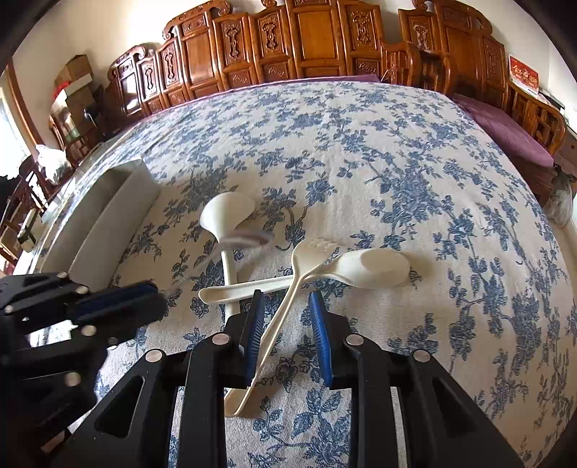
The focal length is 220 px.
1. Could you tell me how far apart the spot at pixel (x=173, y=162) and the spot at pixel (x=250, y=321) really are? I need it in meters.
Just about 0.327 m.
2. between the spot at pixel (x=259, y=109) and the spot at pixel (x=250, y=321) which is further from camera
The spot at pixel (x=259, y=109) is further.
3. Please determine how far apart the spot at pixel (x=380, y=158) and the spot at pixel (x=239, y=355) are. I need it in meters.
Approximately 0.244 m.
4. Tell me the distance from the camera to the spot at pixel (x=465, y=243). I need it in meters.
About 0.148 m.
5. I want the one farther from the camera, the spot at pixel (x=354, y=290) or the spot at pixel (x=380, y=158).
The spot at pixel (x=380, y=158) sits farther back.
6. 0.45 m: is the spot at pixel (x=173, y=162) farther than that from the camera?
no
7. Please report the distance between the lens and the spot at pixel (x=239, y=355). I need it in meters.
The depth is 0.072 m.
